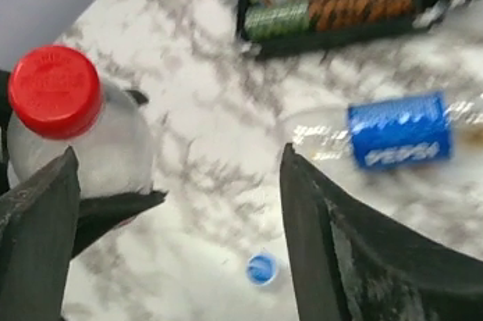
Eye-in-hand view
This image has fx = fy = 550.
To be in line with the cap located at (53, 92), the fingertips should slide 44 millimetres to the left.
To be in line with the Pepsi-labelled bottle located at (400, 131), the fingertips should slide 166 millimetres to the right.
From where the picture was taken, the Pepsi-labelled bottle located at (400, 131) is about 434 millimetres away.
